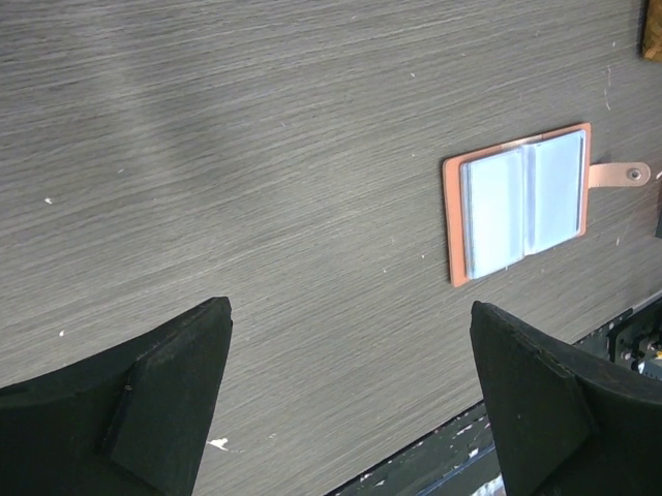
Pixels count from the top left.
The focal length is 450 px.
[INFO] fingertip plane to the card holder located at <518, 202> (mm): 180
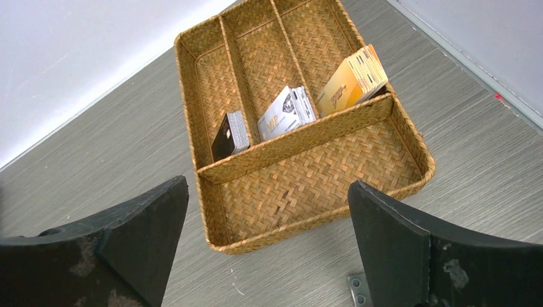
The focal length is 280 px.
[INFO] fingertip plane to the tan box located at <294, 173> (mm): 132
